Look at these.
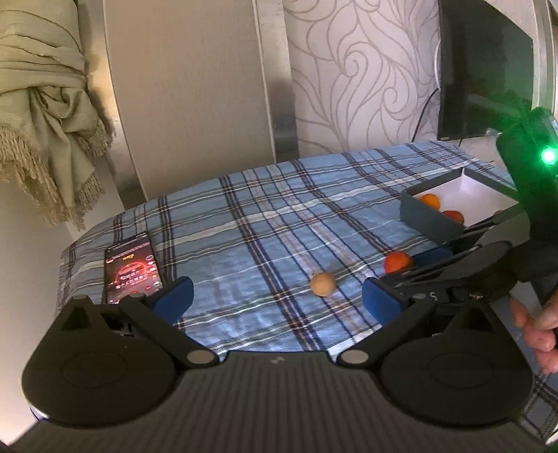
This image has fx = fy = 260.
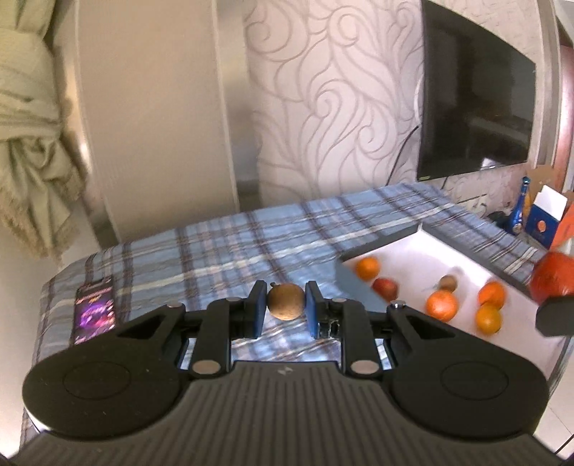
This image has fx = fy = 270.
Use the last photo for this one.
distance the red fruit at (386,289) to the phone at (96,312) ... 39.9 centimeters.
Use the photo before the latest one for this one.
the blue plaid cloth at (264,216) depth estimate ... 36.8 centimeters.
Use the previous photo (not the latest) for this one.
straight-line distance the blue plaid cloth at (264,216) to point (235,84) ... 28.2 centimeters.
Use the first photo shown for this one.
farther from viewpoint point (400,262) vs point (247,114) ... Point (247,114).
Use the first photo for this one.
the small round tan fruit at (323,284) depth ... 23.2 centimeters.
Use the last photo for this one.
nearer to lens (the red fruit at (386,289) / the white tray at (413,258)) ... The red fruit.
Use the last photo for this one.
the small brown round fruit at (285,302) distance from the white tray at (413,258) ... 31.5 centimeters.
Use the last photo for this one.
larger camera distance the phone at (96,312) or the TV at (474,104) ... The TV.
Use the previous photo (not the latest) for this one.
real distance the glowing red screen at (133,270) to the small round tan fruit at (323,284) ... 22.7 centimeters.
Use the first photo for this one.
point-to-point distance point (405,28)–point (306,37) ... 33.0 centimeters.
